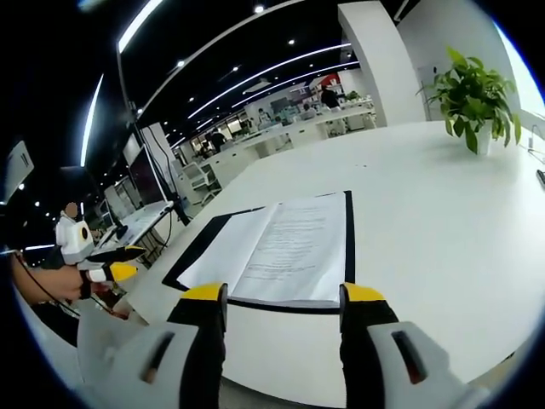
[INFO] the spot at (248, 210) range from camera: 0.575 m
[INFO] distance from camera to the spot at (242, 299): 0.269 m
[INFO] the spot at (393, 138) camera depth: 0.668 m
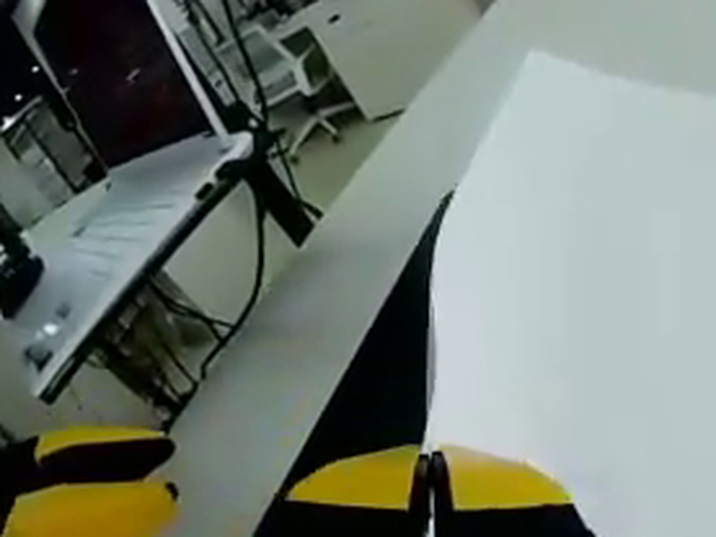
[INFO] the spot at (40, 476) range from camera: 0.144 m
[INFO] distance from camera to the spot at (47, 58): 0.573 m
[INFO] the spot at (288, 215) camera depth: 0.641 m
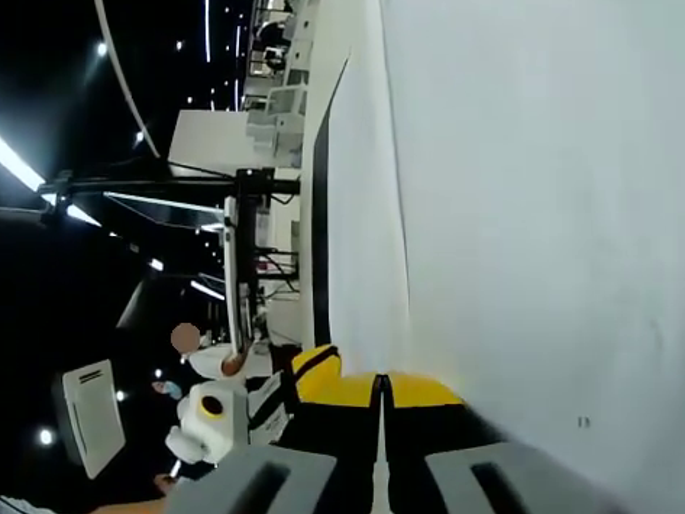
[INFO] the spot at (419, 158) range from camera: 0.108 m
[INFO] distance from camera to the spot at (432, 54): 0.094 m
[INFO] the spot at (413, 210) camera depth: 0.113 m
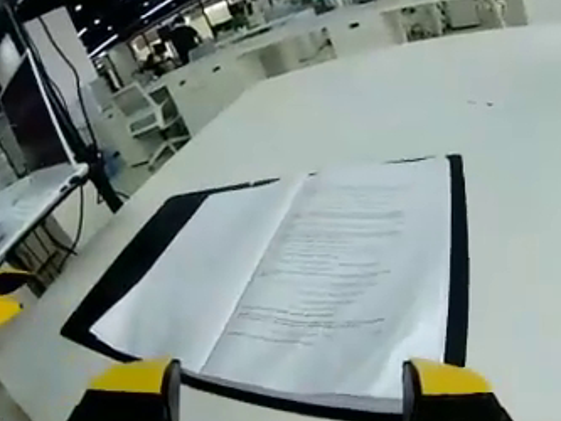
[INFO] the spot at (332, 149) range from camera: 0.535 m
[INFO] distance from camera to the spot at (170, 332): 0.327 m
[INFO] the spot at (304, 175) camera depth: 0.478 m
